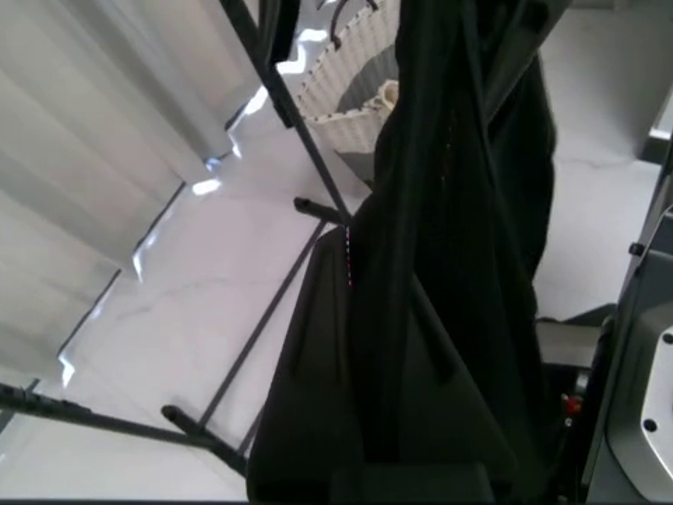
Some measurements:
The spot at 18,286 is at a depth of 1.262 metres.
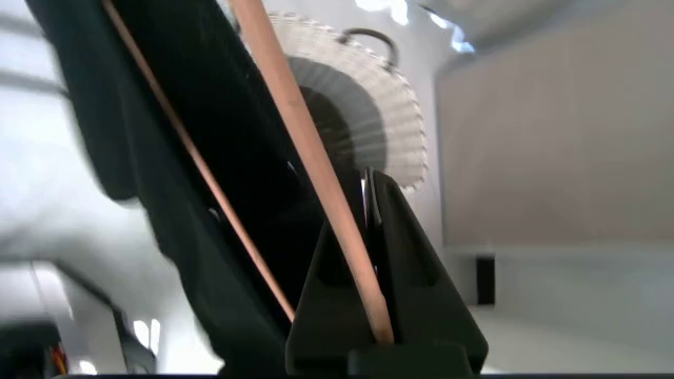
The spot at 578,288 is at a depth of 1.170 metres.
